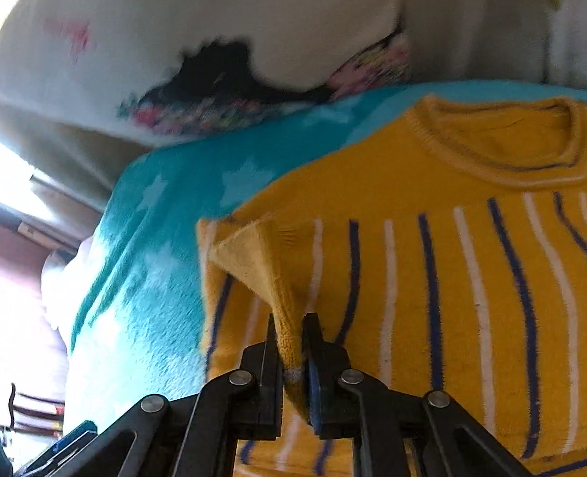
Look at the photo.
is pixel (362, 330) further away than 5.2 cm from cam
Yes.
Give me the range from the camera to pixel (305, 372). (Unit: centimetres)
9.2
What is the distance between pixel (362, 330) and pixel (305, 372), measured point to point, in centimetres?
4.7
